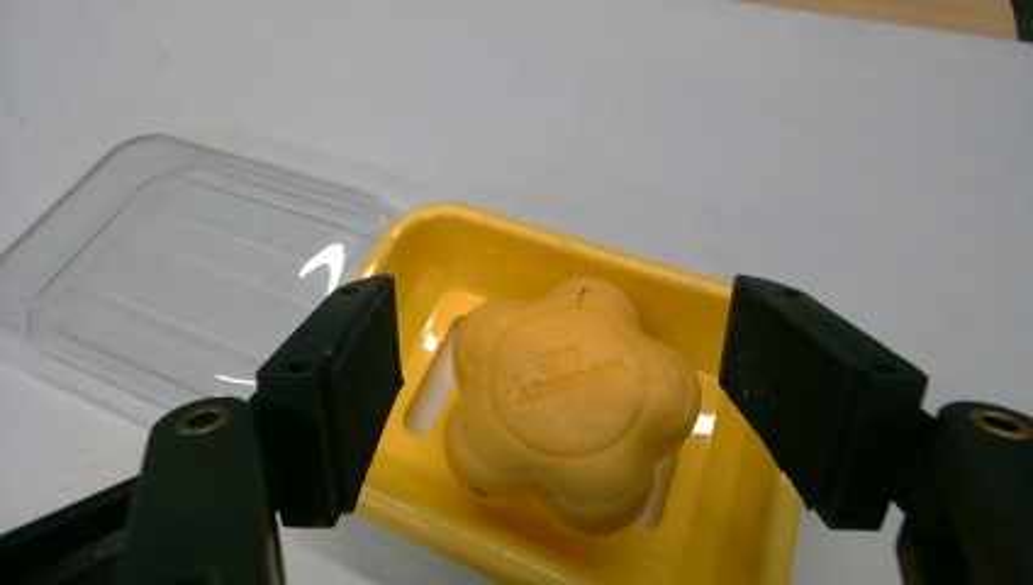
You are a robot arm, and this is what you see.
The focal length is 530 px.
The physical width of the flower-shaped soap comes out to 6.1 centimeters.
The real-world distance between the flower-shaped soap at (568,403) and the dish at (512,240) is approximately 5.9 centimeters.
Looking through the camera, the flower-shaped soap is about 12.2 centimeters away.
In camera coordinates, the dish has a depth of 16.3 centimeters.
